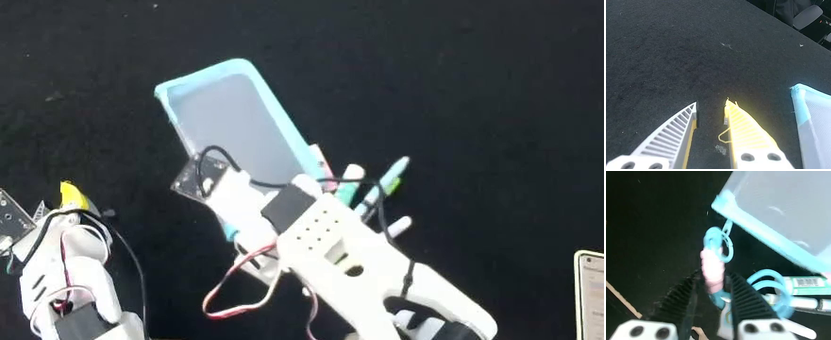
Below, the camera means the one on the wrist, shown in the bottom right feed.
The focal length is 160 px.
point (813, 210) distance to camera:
16.6 cm.
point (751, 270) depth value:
19.2 cm.
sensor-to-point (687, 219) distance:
17.3 cm.
